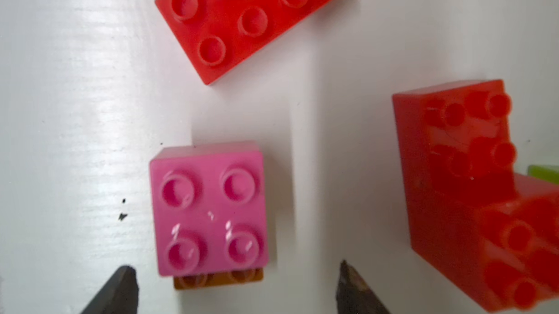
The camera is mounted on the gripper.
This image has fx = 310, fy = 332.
sideways offset of the pink square lego brick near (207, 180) from fingertips (metres): 0.009 left
the pink square lego brick vert. offset from the tool axis, wrist cam (metres): 0.033 up
TCP approach offset of the pink square lego brick (metres): 0.008
